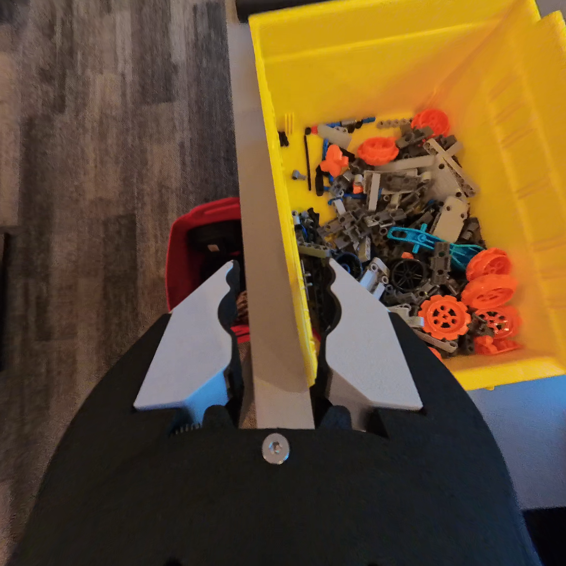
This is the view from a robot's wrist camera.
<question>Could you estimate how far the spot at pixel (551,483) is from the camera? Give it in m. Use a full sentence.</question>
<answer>In camera coordinates, the spot at pixel (551,483) has a depth of 0.222 m.</answer>
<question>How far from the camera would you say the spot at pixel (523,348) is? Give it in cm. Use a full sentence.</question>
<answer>The distance from the camera to the spot at pixel (523,348) is 20.1 cm.</answer>
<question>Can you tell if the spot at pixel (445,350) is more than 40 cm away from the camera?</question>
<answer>no</answer>
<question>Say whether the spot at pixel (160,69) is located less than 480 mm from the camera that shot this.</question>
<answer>no</answer>
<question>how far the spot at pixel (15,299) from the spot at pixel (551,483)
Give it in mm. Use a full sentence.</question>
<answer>Measured in 3D, the distance from the spot at pixel (15,299) to the spot at pixel (551,483) is 1544 mm.</answer>
